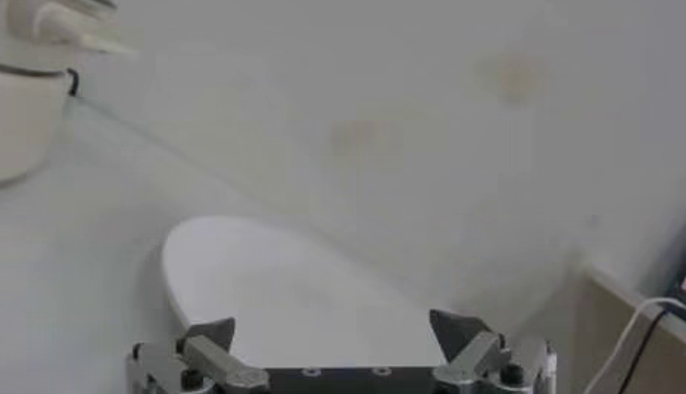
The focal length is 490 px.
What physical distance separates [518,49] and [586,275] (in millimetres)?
338

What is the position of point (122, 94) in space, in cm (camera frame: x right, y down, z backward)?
(-29.8, -13.8, -64.0)

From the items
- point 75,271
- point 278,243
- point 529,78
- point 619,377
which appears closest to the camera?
point 75,271

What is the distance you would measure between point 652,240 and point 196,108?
0.682 meters

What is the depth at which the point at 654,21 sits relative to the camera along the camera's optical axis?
2.206ft

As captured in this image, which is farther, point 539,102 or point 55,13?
point 539,102

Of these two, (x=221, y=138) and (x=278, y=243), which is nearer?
(x=278, y=243)

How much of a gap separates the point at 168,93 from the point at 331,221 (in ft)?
0.935

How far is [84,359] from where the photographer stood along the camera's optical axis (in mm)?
234

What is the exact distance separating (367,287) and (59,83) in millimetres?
352

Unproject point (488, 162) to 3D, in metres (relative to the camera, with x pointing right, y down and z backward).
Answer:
(0.202, -0.048, -0.694)

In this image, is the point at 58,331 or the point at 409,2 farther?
the point at 409,2

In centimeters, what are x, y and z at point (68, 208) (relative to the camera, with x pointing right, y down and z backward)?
(-21.3, 0.8, -36.2)

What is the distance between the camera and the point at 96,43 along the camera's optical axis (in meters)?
0.280

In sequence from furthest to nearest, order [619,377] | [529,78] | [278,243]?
[529,78] > [619,377] > [278,243]

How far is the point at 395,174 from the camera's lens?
0.688 meters

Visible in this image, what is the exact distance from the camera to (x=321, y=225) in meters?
0.693

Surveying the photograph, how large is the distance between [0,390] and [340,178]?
20.57 inches

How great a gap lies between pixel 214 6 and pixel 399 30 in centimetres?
24.6

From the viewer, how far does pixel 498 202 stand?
707 millimetres

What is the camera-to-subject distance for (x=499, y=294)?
73.4 cm

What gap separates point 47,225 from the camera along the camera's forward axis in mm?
323

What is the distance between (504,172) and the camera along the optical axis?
2.293 ft
